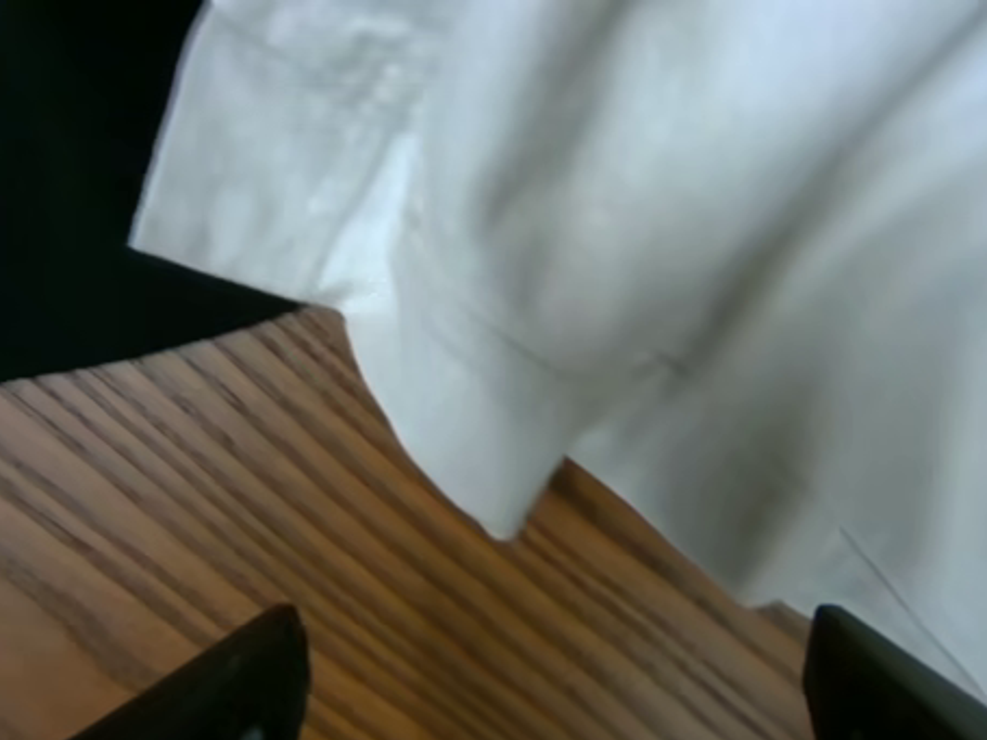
> Say the fabric at (x=20, y=90) is blown rightward. Does it drift toward the edge or the middle of the image?
the middle
> Pushing it away from the image centre, which direction does the fabric at (x=20, y=90) go: right or left?
left
